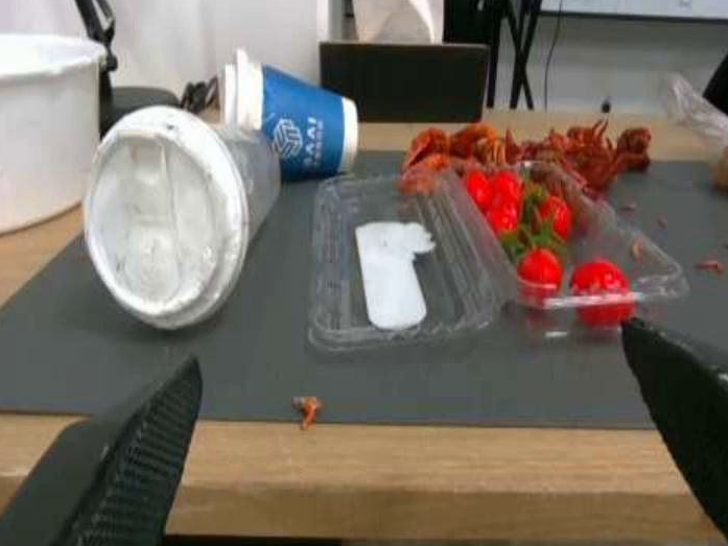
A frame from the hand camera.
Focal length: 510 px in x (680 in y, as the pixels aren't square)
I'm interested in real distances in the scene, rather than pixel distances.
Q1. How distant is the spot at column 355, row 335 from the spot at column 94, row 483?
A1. Around 191 mm.

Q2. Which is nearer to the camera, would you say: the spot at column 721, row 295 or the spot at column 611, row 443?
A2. the spot at column 611, row 443

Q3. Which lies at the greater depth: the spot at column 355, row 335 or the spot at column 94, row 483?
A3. The spot at column 355, row 335 sits farther back.

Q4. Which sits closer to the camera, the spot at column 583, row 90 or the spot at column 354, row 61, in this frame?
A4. The spot at column 354, row 61 is closer.

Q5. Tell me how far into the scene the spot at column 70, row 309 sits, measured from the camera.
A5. 302 mm from the camera.

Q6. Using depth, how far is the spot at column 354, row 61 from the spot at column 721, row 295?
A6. Looks like 480 mm.

